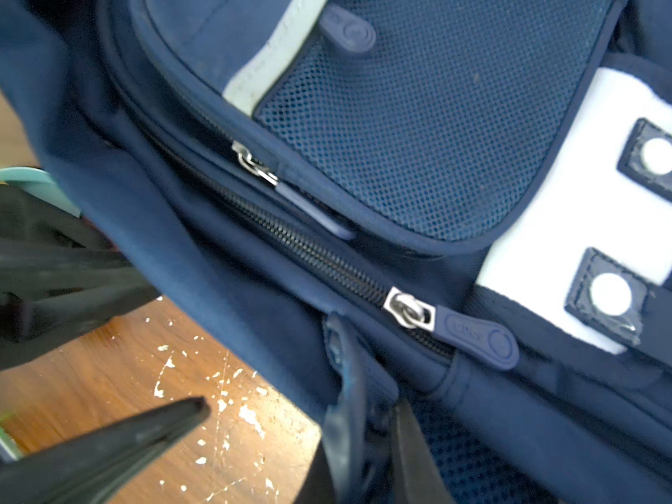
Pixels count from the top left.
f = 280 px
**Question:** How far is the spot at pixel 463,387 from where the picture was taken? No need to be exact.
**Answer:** 11 centimeters

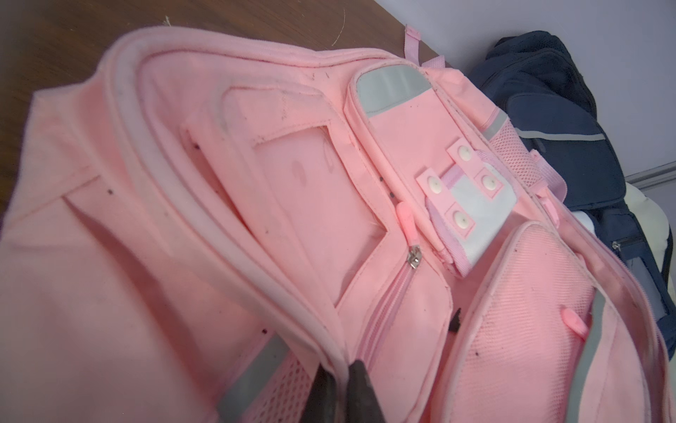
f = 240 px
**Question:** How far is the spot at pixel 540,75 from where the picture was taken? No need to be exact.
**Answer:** 34 centimeters

